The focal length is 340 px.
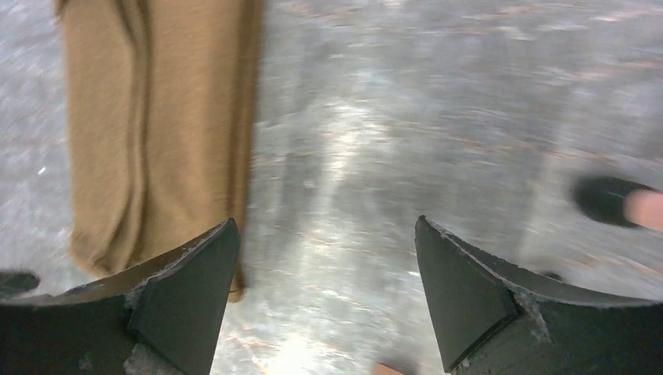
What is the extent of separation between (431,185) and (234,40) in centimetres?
14.1

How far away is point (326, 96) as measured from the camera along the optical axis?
193 millimetres

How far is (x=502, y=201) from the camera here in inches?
6.58

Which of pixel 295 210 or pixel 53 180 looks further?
pixel 53 180

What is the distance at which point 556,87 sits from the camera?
15.2cm

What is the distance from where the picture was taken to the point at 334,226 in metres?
0.20

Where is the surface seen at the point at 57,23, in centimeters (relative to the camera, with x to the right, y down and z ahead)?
(-21.7, -13.1, 26.7)

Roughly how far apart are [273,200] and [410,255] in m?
0.09

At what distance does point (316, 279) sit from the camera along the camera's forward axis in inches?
8.41

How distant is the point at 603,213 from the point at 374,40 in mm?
131

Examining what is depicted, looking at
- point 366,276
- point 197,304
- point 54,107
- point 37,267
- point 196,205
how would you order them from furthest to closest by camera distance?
point 37,267, point 54,107, point 196,205, point 366,276, point 197,304

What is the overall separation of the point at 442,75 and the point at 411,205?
0.07 meters

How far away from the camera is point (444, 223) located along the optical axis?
0.18 meters

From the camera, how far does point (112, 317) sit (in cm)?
6.3

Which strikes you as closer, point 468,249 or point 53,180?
point 468,249

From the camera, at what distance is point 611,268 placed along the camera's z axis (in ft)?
0.51

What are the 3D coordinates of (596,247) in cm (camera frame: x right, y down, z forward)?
(12.3, 2.7, 15.5)

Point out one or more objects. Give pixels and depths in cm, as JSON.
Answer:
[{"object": "napkin", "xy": [156, 126], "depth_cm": 23.3}]
